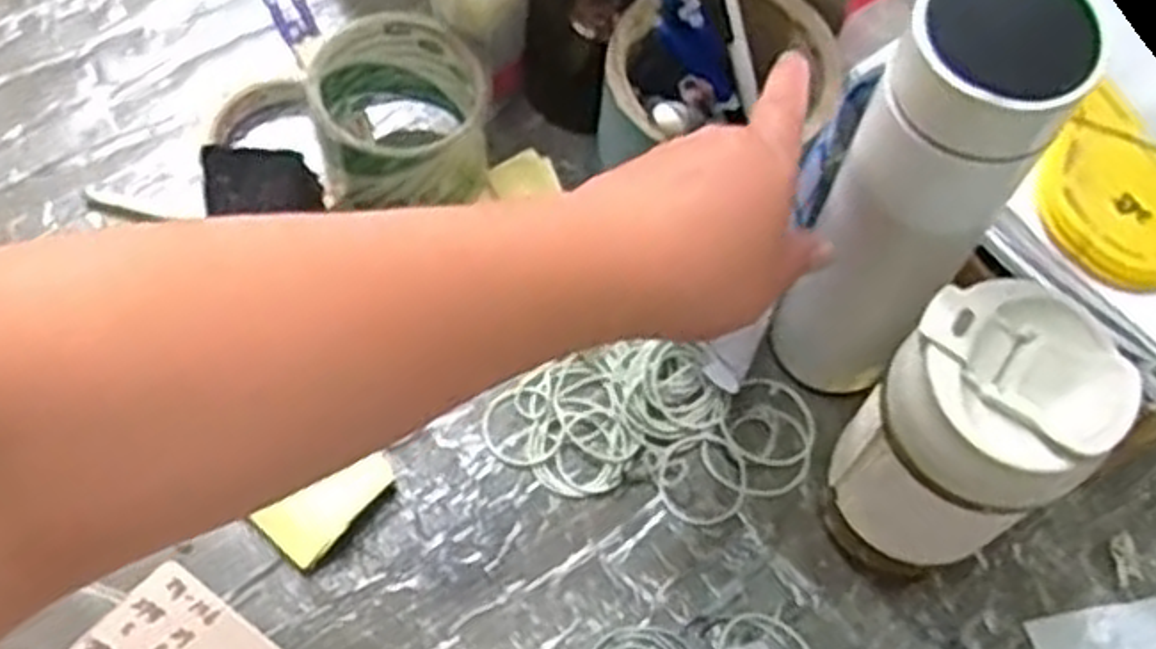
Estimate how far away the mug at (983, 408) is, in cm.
47.0
